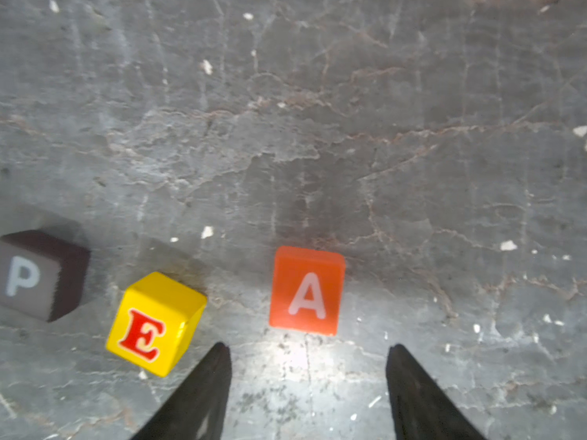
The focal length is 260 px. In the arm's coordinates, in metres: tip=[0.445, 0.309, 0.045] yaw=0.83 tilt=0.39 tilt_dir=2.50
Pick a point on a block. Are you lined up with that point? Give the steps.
Block: at (308, 290)
Spot straight below the gripper: (315, 338)
Error right in the picture ≈ -0.003 m
Error up in the picture ≈ 0.019 m
Picture right, in the arm's axes = (cos(yaw), sin(yaw)) = (cos(0.83), sin(0.83)) = (0.675, 0.738)
Picture up, in the arm's axes = (-sin(yaw), cos(yaw)) = (-0.738, 0.675)
Move = error right · picture right + error up · picture up = -0.003 · (0.675, 0.738) + 0.019 · (-0.738, 0.675) = (-0.016, 0.011) m
New position = tip + move = (0.445, 0.309) + (-0.016, 0.011) = (0.429, 0.320) m
Length of the move = √((-0.016)² + 0.011²) = 0.019 m
Lined up (within 0.02 m)? 0.019 < 0.02, so yes
